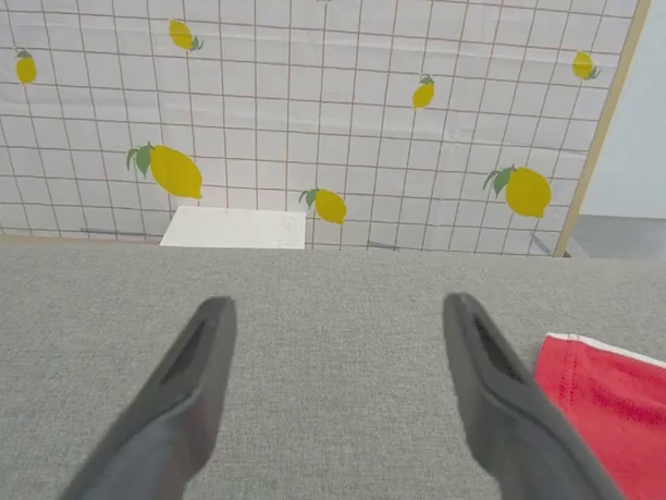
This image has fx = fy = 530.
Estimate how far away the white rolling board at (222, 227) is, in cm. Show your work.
Real size ≈ 21.6 cm
Opposite edges: (169, 226), (305, 229)
Size in pixels = √((305 - 169)² + (229 - 226)²) = 136 px
Distance = focal length · real size / size in pixels = 530 · 21.6 / 136 = 84.2 cm
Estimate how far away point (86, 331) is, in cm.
29.9
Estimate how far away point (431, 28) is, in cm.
74.4
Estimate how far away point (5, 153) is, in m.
0.834
